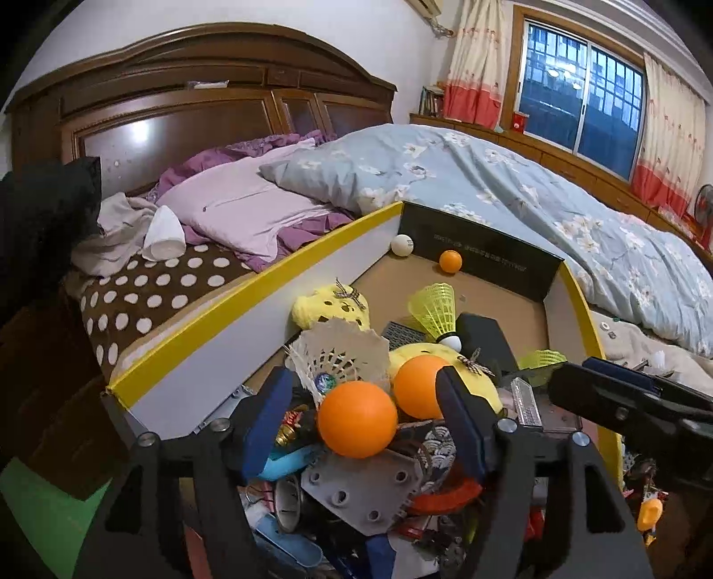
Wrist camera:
Q1. Give me the range from the camera to the spot at pixel (217, 405). (in centimetres)
A1. approx. 20.4 cm

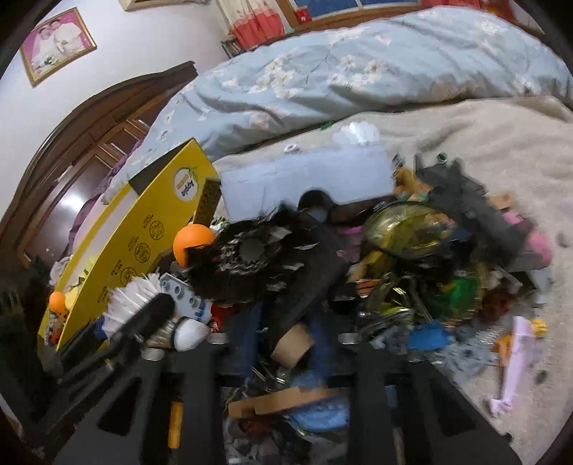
Q2. Give me the range from the camera to the spot at pixel (199, 353). (in centimetres)
A2. approx. 6.9 cm

